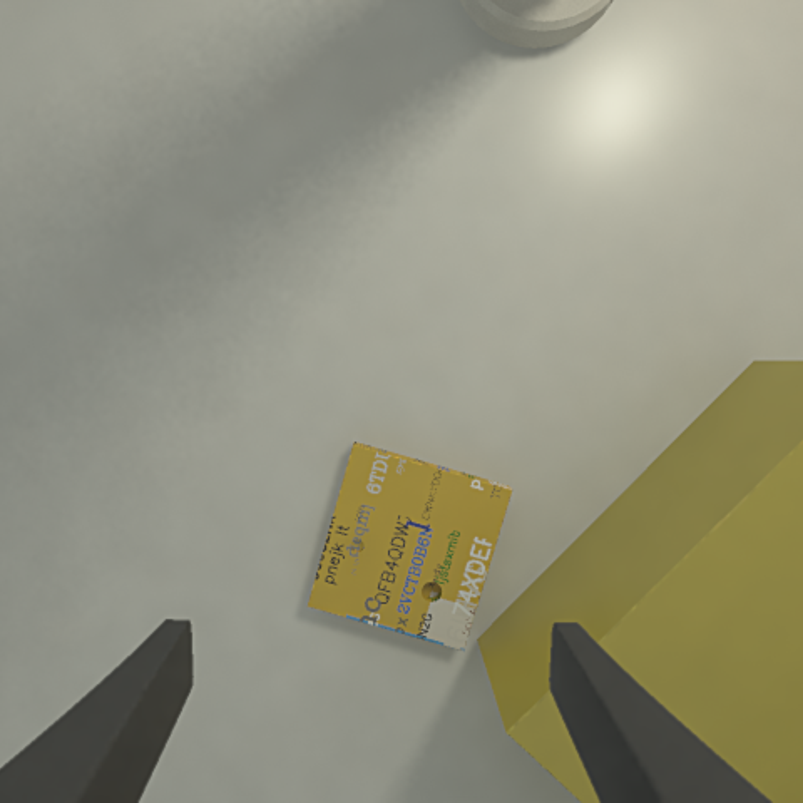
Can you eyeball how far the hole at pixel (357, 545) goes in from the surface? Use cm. 0.3
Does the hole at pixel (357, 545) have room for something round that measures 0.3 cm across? yes
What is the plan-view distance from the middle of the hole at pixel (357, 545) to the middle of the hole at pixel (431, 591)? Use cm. 4.7
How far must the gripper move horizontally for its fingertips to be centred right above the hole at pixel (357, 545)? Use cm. 3.1
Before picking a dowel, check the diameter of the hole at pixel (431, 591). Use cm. 1.1
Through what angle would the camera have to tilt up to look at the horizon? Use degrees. 86
